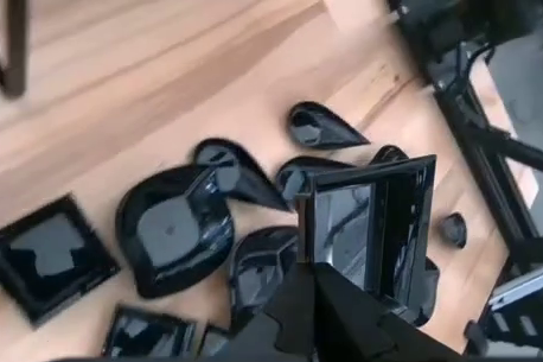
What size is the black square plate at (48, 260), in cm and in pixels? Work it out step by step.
True size ≈ 6.2 cm
Opposite edges: (19, 219), (74, 301)
Size in pixels = √((74 − 19)² + (301 − 219)²) = 99 px
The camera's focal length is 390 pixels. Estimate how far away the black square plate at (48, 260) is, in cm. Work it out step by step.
Depth = focal length × true size / size in pixels = 390 × 6.2 / 99 = 24.4 cm
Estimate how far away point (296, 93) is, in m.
0.39
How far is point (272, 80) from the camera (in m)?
0.38
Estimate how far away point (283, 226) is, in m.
0.34
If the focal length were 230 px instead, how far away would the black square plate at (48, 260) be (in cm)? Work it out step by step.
Depth = focal length × true size / size in pixels = 230 × 6.2 / 99 = 14.4 cm
